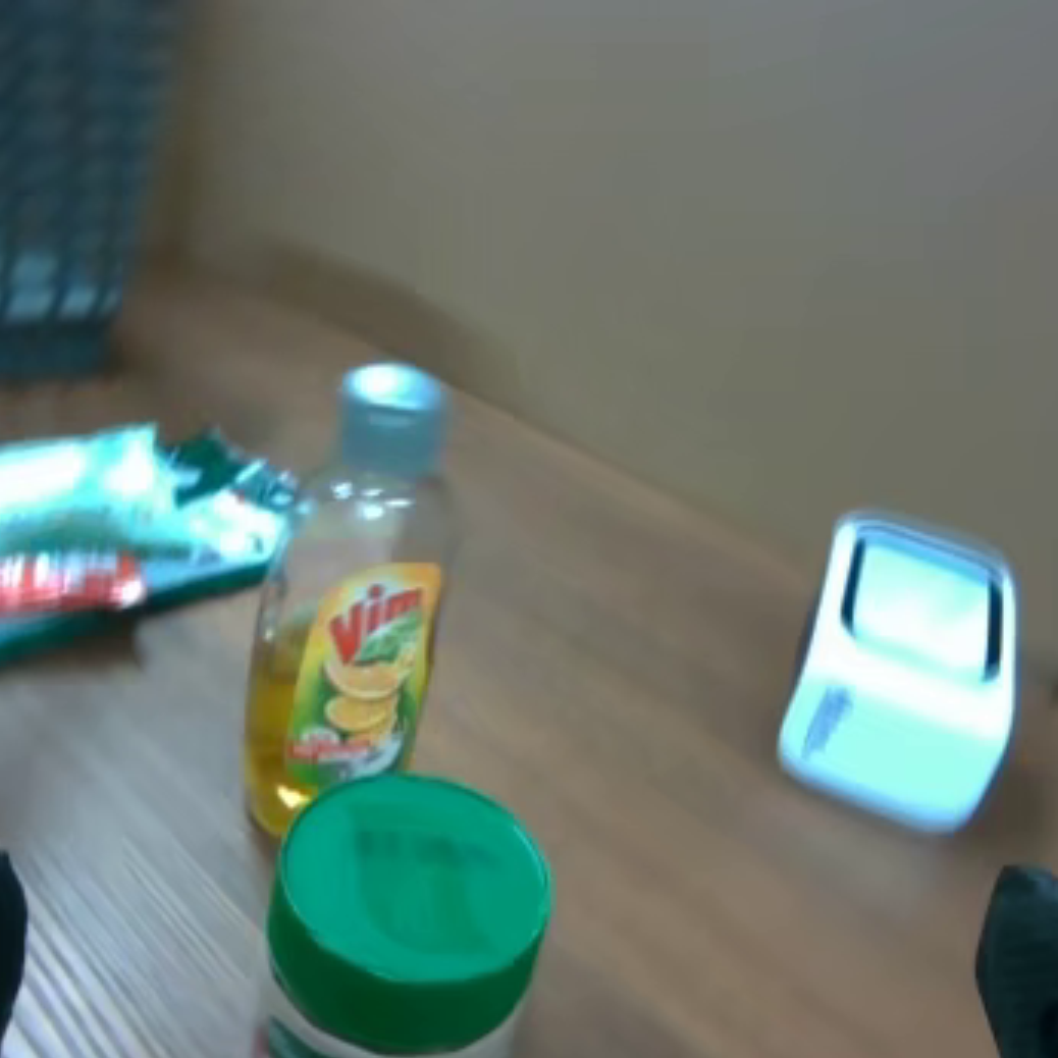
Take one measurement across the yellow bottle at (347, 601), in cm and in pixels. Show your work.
Physical span ≈ 5.6 cm
Endpoints: (263, 586), (434, 618)
Span in pixels = √((434 − 263)² + (618 − 586)²) = 174 px
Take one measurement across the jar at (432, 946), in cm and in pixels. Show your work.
Physical span ≈ 6.1 cm
Endpoints: (266, 930), (537, 957)
Span in pixels = √((537 − 266)² + (957 − 930)²) = 272 px
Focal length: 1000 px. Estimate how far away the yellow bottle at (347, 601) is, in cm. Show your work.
Distance = focal length × physical span / span in pixels = 1000 × 5.6 / 174 = 32.2 cm
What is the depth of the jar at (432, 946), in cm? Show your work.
Distance = focal length × physical span / span in pixels = 1000 × 6.1 / 272 = 22.4 cm
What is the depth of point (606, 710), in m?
0.47
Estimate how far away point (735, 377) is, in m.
0.68
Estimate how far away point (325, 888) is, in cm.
22.3
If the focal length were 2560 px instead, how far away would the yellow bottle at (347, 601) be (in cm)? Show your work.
Distance = focal length × physical span / span in pixels = 2560 × 5.6 / 174 = 82.4 cm
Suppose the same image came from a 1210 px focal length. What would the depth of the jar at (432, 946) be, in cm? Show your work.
Distance = focal length × physical span / span in pixels = 1210 × 6.1 / 272 = 27.1 cm
